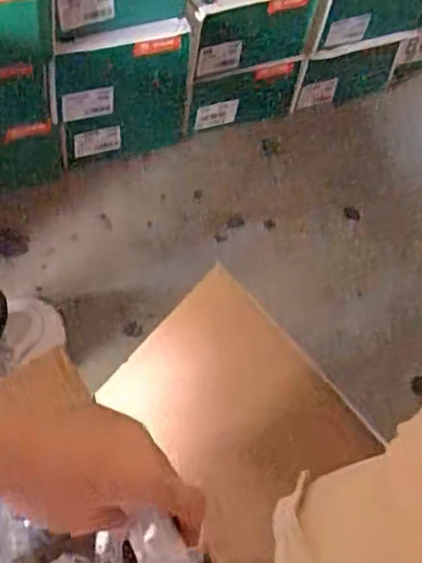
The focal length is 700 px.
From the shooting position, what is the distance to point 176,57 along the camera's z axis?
77.6 centimetres

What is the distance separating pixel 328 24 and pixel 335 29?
0.02m

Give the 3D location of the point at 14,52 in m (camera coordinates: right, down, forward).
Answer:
(-0.201, -0.234, 0.685)

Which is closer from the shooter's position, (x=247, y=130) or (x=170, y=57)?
(x=170, y=57)

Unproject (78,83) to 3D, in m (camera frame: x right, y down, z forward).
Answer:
(-0.148, -0.221, 0.757)

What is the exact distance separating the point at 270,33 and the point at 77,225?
0.34m

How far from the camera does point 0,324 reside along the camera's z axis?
60.1 centimetres

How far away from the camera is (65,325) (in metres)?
0.74

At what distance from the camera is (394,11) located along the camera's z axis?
3.061ft

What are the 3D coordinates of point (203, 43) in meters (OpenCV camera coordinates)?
(-0.009, -0.282, 0.811)

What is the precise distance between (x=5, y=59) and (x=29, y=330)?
0.28 m

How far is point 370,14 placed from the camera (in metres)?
0.92

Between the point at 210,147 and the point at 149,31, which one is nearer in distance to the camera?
the point at 149,31

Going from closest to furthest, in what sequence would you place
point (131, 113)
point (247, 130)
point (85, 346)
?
1. point (85, 346)
2. point (131, 113)
3. point (247, 130)

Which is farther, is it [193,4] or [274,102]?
[274,102]

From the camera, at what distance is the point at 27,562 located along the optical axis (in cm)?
54.8

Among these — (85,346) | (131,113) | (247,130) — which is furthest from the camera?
(247,130)

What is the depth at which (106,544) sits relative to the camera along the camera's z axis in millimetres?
557

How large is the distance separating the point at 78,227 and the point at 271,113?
308mm

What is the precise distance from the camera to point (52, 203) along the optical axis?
86.2 cm

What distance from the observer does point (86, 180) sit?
868mm

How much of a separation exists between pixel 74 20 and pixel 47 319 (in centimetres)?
31.4

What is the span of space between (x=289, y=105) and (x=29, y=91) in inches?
14.97
